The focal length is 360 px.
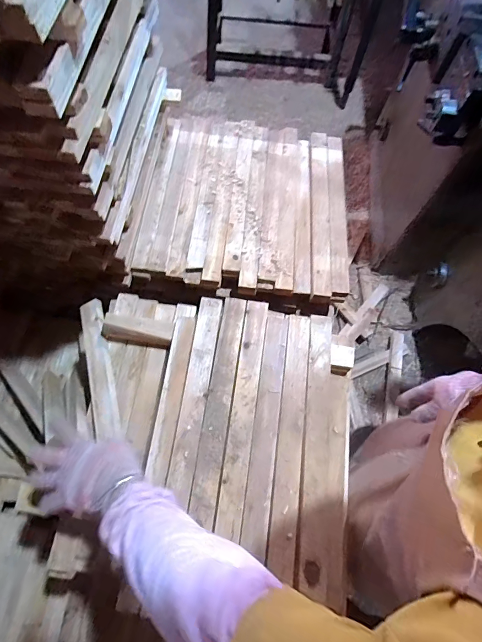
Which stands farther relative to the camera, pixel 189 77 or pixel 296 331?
pixel 189 77

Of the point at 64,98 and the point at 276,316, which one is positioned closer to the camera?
the point at 64,98

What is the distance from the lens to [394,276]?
4.688 ft

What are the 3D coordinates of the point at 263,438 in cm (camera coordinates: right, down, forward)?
(3.8, 20.1, 62.4)

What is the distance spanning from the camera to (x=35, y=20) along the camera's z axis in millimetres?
356

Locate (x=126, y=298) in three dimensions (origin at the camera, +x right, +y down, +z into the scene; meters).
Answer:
(-0.247, -0.049, 0.770)

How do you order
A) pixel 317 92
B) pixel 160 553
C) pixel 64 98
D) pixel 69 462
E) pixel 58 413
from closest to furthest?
pixel 160 553 → pixel 64 98 → pixel 69 462 → pixel 58 413 → pixel 317 92

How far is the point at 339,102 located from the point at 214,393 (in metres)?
1.801

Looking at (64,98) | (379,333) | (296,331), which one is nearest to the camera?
(64,98)

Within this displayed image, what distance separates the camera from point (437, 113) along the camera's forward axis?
86.5 centimetres

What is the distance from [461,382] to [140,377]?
1.854ft

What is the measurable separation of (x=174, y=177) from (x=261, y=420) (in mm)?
645

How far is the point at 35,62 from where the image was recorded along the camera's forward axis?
407 mm

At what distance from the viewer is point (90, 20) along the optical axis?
0.462 meters

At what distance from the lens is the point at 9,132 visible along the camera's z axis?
470mm

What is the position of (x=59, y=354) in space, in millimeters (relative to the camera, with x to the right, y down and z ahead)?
(-522, 97, 1025)

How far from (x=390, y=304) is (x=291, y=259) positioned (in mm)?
795

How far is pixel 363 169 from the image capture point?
1608 mm

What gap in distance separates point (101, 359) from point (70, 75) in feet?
1.564

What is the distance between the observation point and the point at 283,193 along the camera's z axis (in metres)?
0.909

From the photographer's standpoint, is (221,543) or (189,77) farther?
(189,77)

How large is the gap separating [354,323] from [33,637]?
1243 millimetres

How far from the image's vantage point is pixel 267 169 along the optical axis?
93.8cm
